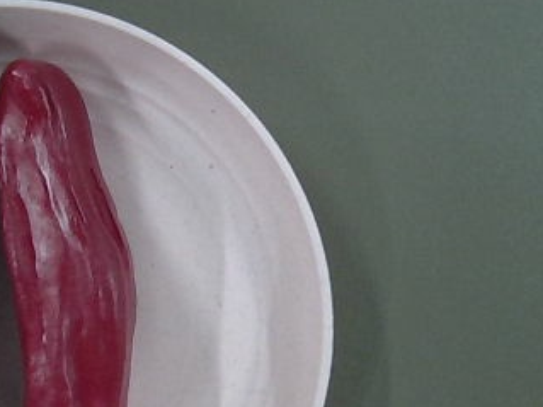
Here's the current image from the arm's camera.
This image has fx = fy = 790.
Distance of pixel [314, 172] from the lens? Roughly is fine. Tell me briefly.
The depth is 11 inches.

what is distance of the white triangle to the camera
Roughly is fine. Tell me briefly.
This image doesn't seem to have a white triangle in it.

